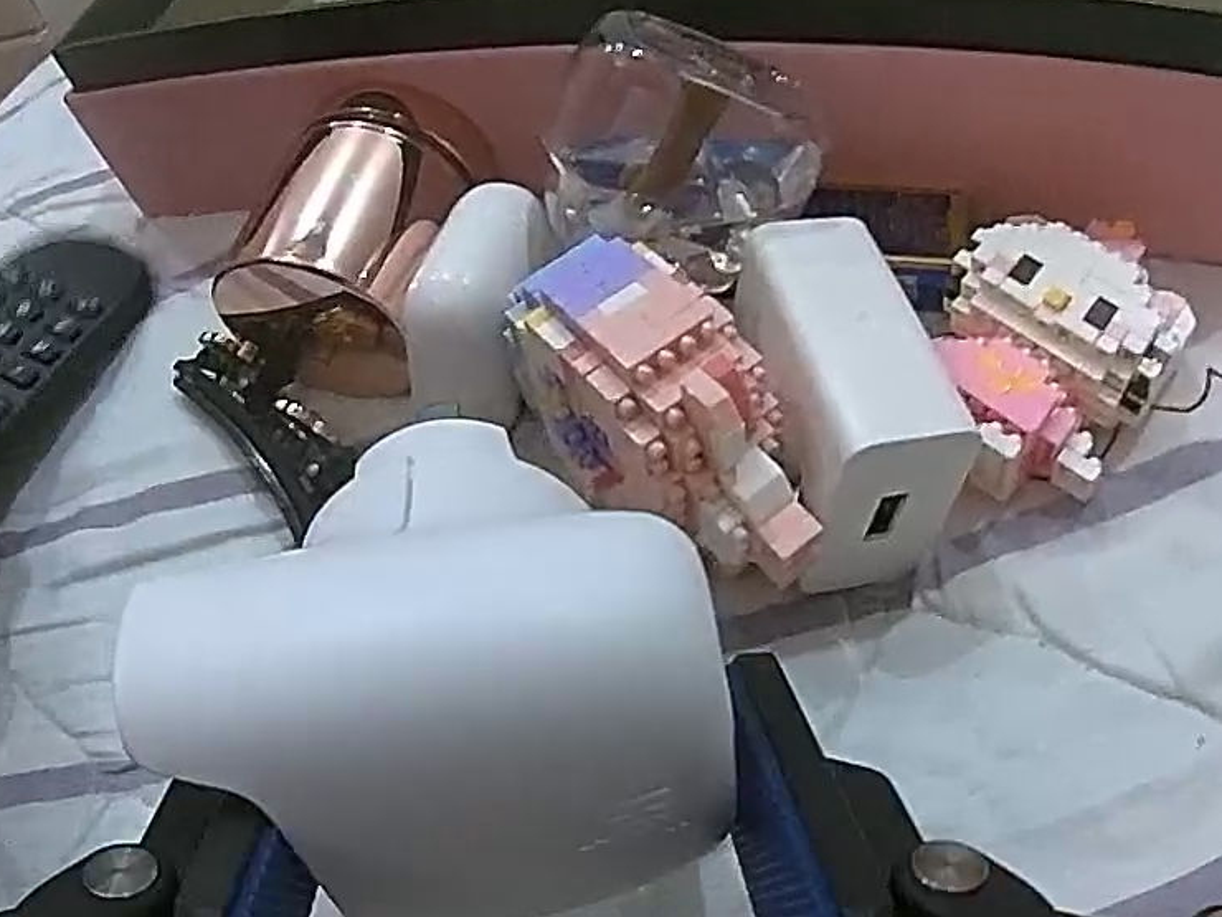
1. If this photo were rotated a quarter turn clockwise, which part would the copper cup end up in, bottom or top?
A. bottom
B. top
B
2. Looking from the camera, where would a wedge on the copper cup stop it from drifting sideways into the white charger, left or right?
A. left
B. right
B
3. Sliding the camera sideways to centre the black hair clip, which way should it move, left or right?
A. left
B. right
A
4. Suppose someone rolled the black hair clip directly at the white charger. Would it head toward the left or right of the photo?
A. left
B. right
B
